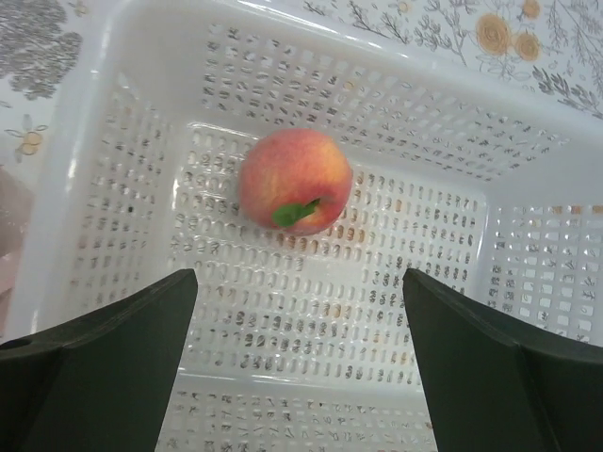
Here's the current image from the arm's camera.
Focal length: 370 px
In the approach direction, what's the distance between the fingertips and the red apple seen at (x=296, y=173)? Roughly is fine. Roughly 0.09m.
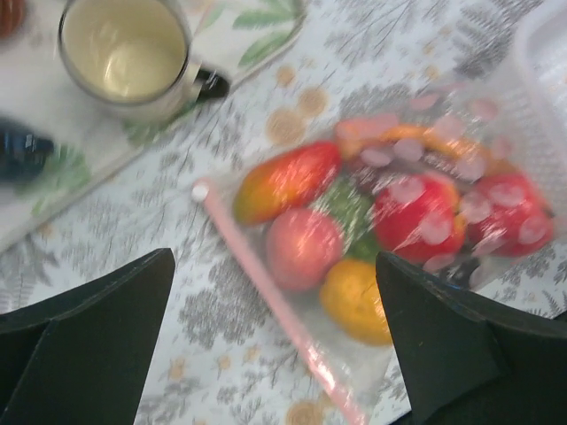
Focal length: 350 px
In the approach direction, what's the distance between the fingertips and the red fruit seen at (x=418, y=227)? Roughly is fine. Roughly 0.09m.
